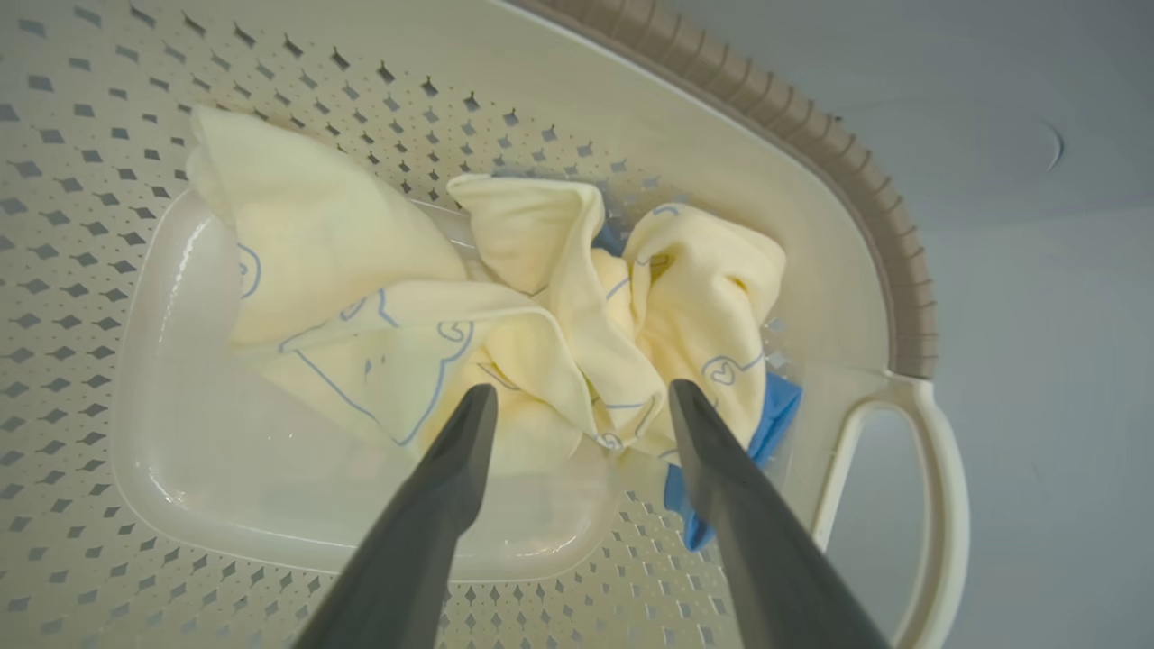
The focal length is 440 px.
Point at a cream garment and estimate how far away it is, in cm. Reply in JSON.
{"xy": [382, 325], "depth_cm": 12.9}
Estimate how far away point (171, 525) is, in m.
0.185
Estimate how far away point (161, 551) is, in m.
0.184
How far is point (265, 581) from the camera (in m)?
0.197
